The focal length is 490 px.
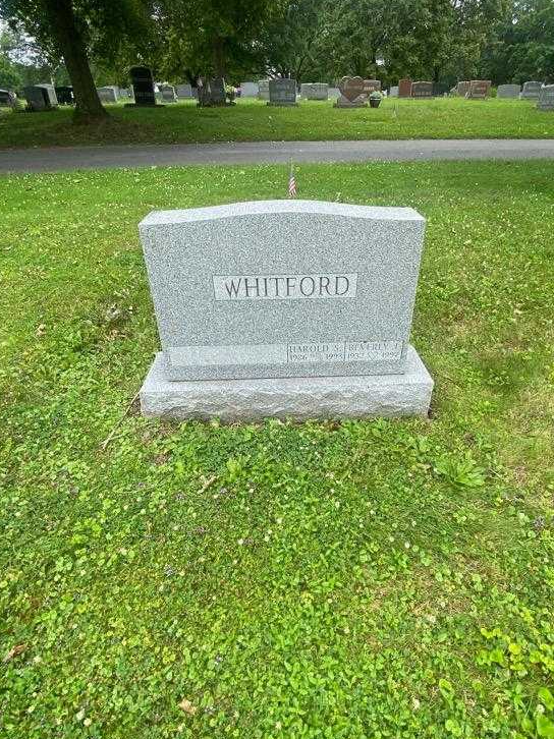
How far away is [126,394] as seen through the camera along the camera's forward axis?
413 centimetres

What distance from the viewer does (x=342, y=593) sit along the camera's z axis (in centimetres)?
258

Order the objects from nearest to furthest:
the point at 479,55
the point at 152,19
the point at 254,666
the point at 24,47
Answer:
the point at 254,666, the point at 152,19, the point at 479,55, the point at 24,47

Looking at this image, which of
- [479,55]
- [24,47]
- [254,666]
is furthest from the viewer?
[24,47]

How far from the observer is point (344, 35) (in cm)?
4726

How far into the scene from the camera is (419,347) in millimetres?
4649

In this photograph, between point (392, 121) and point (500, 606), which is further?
point (392, 121)

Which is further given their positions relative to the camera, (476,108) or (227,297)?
(476,108)

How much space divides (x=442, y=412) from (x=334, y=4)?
54.0 meters

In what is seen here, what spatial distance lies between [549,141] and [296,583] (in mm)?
18261

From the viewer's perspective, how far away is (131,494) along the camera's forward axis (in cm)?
322

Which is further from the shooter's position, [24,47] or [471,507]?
[24,47]

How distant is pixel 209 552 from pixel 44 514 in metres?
1.11

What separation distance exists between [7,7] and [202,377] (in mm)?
22576

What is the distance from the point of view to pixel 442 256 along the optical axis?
249 inches

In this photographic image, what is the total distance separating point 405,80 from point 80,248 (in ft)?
127

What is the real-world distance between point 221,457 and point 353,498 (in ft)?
3.18

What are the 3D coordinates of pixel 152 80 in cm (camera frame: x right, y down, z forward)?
(-684, -1599, 2746)

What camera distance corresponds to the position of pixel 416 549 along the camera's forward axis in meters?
2.78

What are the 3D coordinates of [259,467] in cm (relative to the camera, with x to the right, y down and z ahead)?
(-11, 67, 337)

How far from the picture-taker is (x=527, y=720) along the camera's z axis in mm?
2037

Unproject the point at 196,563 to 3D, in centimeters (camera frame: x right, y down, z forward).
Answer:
(-45, 109, 278)

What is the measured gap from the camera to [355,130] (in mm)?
16983
